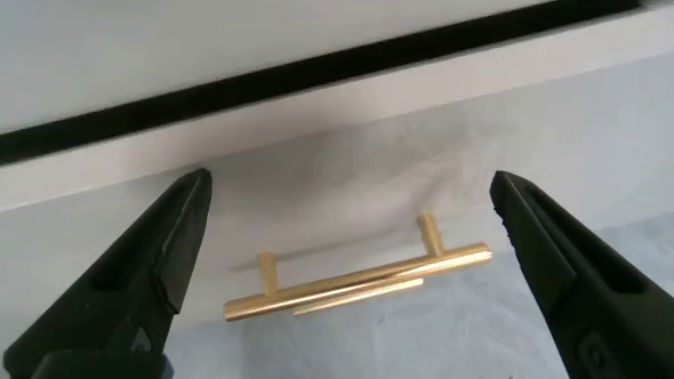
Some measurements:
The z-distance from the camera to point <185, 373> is 63 cm.
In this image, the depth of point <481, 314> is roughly 61 cm.
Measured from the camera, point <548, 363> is 57 cm away.
